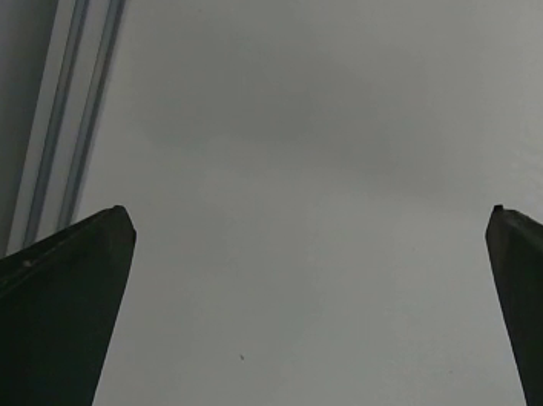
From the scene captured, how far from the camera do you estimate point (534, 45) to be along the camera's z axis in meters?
0.221

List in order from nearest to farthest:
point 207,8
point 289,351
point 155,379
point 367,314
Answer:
point 207,8, point 367,314, point 289,351, point 155,379

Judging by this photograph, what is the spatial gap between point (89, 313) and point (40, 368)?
2.0 centimetres

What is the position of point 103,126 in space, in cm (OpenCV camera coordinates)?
(-8.3, -3.9, 30.5)

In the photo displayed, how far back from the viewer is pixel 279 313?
30.6 cm

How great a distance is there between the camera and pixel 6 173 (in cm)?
35.2

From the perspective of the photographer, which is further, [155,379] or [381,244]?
[155,379]

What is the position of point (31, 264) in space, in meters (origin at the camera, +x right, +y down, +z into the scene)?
(-0.041, 0.010, 0.110)

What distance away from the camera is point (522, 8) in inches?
8.59

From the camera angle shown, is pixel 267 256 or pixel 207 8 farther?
pixel 267 256

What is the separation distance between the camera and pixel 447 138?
0.807 feet

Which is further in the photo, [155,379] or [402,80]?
[155,379]

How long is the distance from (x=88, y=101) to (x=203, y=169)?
69 millimetres

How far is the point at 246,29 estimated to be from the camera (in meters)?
0.261

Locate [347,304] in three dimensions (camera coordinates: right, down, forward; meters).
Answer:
(0.037, 0.048, 0.290)

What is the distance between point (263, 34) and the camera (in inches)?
10.21

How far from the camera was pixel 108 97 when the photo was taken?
29.8 centimetres

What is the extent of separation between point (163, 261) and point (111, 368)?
81 millimetres

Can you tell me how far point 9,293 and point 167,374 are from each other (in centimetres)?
25.8

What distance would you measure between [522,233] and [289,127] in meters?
0.163

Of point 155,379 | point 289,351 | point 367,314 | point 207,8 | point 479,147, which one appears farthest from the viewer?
point 155,379

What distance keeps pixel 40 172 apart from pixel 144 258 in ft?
0.246

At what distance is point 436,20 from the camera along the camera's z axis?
0.231 meters
